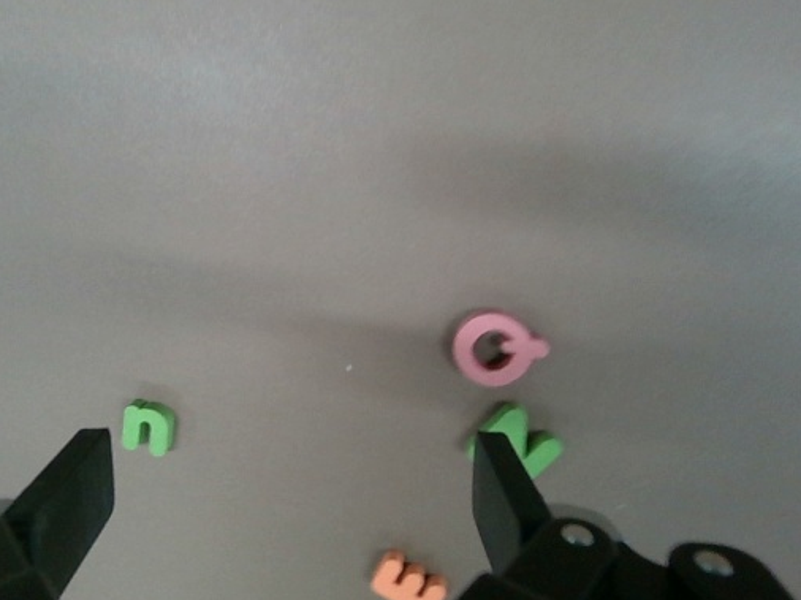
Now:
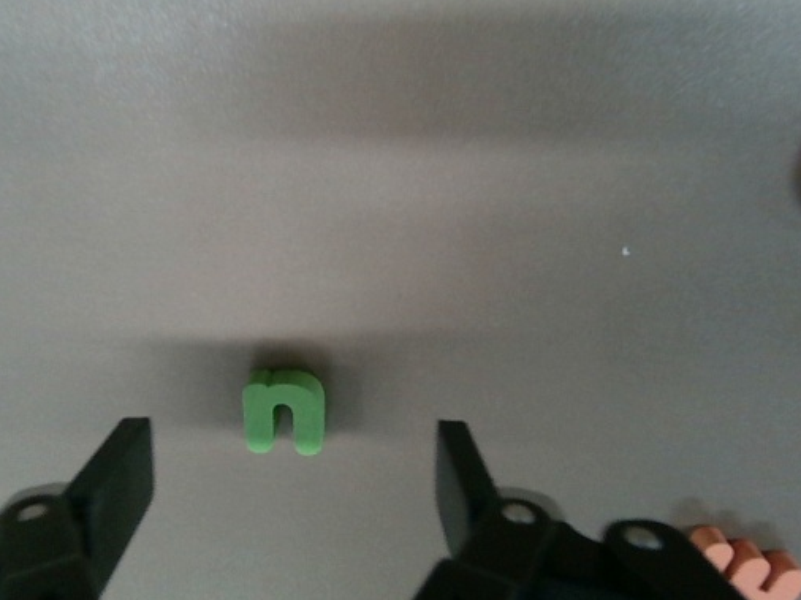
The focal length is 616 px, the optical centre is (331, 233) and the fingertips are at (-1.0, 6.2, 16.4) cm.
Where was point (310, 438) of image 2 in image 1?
[159, 446]
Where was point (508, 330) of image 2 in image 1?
[282, 400]
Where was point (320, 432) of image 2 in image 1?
[166, 444]
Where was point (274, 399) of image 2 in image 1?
[141, 418]
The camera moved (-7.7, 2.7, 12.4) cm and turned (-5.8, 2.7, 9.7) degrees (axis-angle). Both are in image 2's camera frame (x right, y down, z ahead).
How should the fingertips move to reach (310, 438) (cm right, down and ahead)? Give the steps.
Match in image 1: (159, 446)
Lens distortion: small
Corrected for the turn = (159, 446) rotated by (5.8, -2.7, -9.7) degrees = (166, 408)
Disparity in x = 166 − 310 = -144 px
Pixels from centre = 166 − 331 = -165 px
Depth = (focal length × move right − pixels from centre × move ahead) ÷ disparity = (616 × (-7.7) − (-165) × 12.4) ÷ (-144) = (-4743.2 − (-2046)) ÷ (-144) = -2697.2 ÷ (-144) = 18.7 cm
Right of the camera = (x − centre x) × depth ÷ focal length = (310 − 331) × 18.7 ÷ 616 = -0.6 cm
Down from the camera = (y − centre y) × depth ÷ focal length = (438 − 233) × 18.7 ÷ 616 = 6.2 cm
Offset = (right, down, depth) − fingertips = (-0.6, 6.2, 18.7) − (-1.0, 6.2, 16.4) = (0.4, 0.0, 2.3) cm
Would closing now pinch that exact spot? no
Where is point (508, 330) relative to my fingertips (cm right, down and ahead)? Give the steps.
Match in image 1: (282, 400)
Lens distortion: small
Corrected for the turn = (282, 400) rotated by (5.8, -2.7, -9.7) degrees = (277, 344)
Disparity in x = 277 − 508 = -231 px
Pixels from centre = 277 − 331 = -54 px
Depth = (focal length × move right − pixels from centre × move ahead) ÷ disparity = (616 × (-7.7) − (-54) × 12.4) ÷ (-231) = (-4743.2 − (-669.6)) ÷ (-231) = -4073.6 ÷ (-231) = 17.6 cm
Right of the camera = (x − centre x) × depth ÷ focal length = (508 − 331) × 17.6 ÷ 616 = 5.1 cm
Down from the camera = (y − centre y) × depth ÷ focal length = (330 − 233) × 17.6 ÷ 616 = 2.8 cm
Offset = (right, down, depth) − fingertips = (5.1, 2.8, 17.6) − (-1.0, 6.2, 16.4) = (6.1, -3.4, 1.2) cm
Would closing now pinch that exact spot? no
